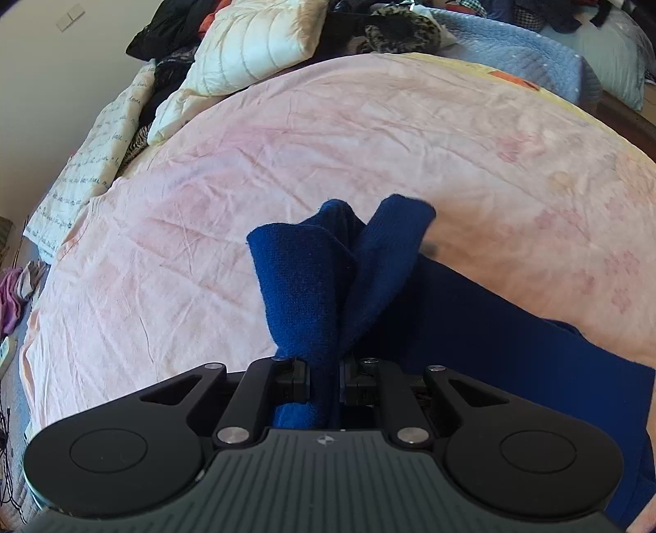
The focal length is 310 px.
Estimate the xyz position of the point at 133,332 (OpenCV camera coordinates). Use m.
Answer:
(-0.230, 0.073, 0.308)

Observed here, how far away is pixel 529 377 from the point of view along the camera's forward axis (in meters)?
0.150

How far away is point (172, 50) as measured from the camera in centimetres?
61.4

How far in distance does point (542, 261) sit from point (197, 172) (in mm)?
439

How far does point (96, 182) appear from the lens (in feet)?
1.913

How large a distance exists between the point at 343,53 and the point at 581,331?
0.591 meters

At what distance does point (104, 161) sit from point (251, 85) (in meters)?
0.444

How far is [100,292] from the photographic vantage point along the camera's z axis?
362 mm

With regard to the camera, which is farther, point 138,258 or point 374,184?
point 138,258

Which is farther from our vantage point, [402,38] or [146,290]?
[402,38]

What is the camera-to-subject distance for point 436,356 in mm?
173

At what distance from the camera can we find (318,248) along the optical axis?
0.122 metres

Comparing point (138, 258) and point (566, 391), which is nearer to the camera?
point (566, 391)

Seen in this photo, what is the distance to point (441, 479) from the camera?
1.68 inches

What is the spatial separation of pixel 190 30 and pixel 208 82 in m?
0.304

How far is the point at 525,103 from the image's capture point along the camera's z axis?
0.953 ft

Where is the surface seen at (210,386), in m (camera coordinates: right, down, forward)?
(-0.031, 0.031, 0.076)
